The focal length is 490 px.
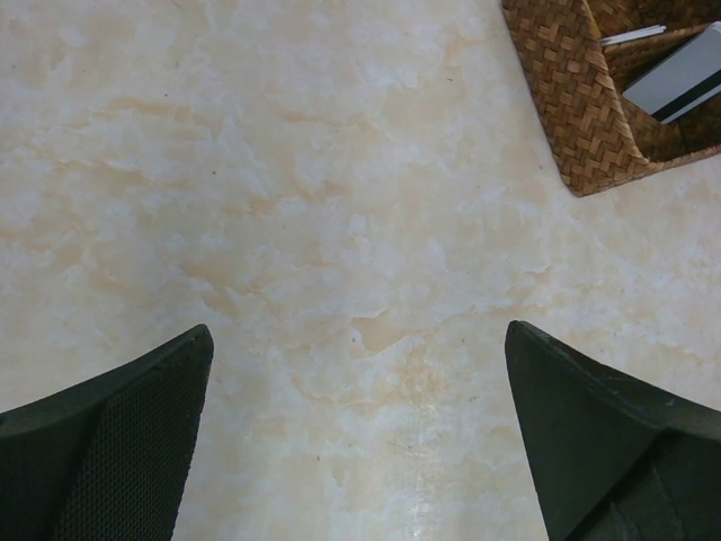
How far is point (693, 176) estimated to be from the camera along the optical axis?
1.504 ft

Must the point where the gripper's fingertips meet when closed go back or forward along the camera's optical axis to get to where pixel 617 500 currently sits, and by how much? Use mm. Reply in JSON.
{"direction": "back", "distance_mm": 65}

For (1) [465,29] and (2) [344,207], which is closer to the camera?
(2) [344,207]

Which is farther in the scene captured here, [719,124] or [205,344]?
[719,124]

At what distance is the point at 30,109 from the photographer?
0.315 metres

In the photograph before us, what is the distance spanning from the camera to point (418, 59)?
15.58 inches

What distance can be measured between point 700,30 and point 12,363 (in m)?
0.541

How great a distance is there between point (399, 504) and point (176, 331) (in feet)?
0.646

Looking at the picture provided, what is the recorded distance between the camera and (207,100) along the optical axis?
346 millimetres

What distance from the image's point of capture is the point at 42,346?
0.982 ft

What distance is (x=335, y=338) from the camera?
348 mm

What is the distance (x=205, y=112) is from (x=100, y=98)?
68 mm

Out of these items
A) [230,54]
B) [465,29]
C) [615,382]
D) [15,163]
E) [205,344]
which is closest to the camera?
[615,382]

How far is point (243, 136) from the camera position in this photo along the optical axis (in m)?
0.349

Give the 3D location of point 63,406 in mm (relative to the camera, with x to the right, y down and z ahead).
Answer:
(-52, 24, 85)

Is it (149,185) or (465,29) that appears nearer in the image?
(149,185)

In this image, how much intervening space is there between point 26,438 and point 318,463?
28.9 centimetres

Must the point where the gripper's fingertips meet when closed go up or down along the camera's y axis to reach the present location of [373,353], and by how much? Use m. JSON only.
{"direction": "down", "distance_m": 0.041}

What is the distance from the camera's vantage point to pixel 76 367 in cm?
30.3

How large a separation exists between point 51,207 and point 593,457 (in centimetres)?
33.5

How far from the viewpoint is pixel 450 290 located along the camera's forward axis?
376mm

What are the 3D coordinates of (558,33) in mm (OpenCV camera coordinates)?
(152, -182, 371)

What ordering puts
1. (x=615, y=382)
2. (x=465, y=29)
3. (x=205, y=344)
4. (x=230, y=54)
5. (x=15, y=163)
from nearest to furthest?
(x=615, y=382) < (x=205, y=344) < (x=15, y=163) < (x=230, y=54) < (x=465, y=29)

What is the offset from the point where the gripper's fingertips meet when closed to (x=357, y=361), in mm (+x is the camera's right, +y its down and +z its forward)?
(-2, 46, 201)

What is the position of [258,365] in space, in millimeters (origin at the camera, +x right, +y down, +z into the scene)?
(-70, 65, 332)

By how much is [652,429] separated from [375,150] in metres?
0.325

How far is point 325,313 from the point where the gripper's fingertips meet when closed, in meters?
0.201
